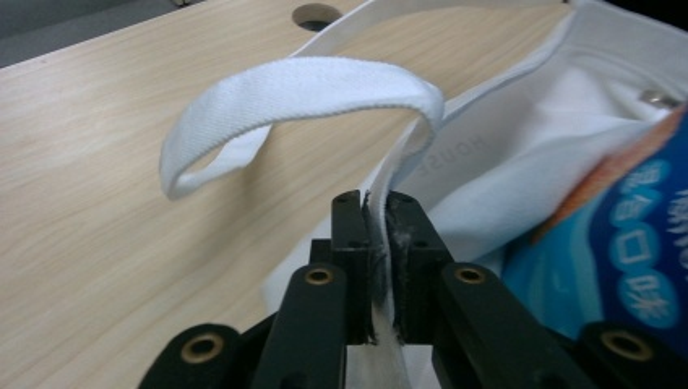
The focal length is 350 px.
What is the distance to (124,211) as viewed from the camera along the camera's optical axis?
0.690ft

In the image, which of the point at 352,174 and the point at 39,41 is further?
the point at 39,41

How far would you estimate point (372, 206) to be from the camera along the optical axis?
10.9 cm

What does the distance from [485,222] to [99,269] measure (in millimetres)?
206

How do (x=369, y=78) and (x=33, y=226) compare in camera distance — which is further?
(x=33, y=226)

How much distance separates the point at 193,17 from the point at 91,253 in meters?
0.240

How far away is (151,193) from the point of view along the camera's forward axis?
219mm

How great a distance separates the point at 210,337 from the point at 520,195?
6.38 inches

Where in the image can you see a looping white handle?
(299, 89)

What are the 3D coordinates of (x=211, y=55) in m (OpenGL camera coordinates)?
(-0.113, 0.118, -0.298)

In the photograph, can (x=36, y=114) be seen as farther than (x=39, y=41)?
No

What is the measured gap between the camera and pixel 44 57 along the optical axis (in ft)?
0.913

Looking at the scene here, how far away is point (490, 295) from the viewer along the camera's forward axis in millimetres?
64

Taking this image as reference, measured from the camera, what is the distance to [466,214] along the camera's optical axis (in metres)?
0.177

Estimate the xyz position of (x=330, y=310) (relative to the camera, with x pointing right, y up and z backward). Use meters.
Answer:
(-0.002, -0.020, -0.062)

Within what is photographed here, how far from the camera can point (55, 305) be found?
0.584 ft

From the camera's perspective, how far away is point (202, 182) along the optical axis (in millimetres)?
222

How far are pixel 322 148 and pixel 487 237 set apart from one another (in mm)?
127
